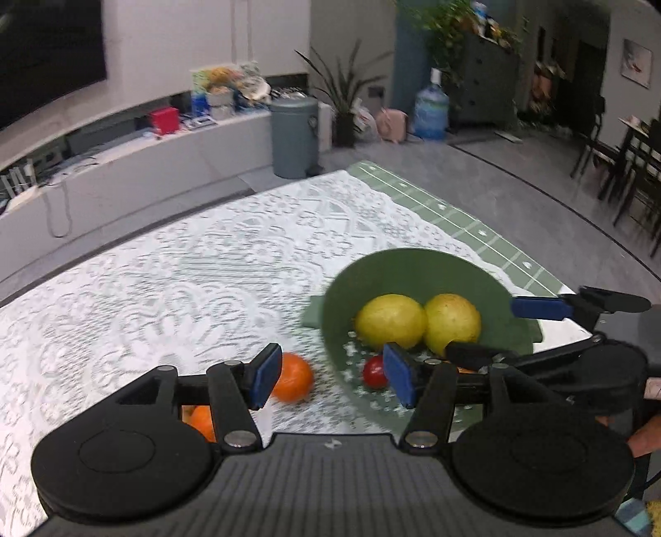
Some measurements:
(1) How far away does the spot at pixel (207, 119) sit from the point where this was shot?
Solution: 139 cm
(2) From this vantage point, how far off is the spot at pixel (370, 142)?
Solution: 202 cm
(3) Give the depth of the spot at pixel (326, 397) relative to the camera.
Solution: 28 cm
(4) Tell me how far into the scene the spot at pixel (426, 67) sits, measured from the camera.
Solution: 210 cm
